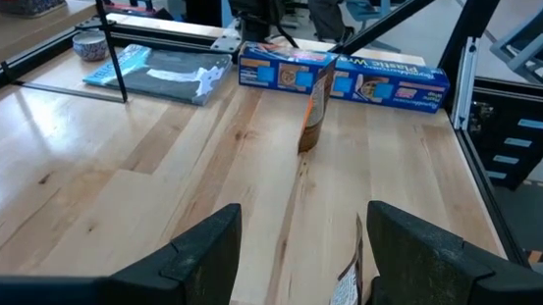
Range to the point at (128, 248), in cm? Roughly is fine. About 31 centimetres
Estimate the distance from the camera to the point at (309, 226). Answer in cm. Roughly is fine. About 35 centimetres
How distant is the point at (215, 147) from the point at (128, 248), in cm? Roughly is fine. About 17 centimetres
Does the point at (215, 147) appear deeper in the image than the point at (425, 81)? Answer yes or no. No
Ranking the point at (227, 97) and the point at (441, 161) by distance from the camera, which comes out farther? The point at (227, 97)
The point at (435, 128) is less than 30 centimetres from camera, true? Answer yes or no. No
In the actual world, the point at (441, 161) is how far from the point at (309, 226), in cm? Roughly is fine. About 23 centimetres
